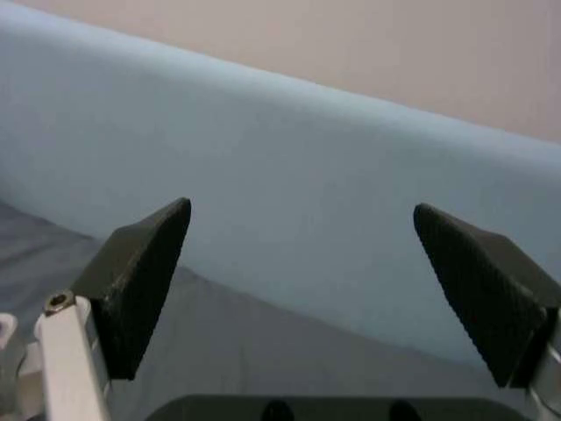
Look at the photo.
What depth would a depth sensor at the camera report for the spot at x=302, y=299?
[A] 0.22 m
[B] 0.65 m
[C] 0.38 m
B
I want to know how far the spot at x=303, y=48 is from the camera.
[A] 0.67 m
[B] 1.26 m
A
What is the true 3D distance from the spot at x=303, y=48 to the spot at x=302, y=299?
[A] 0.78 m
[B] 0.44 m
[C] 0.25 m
B
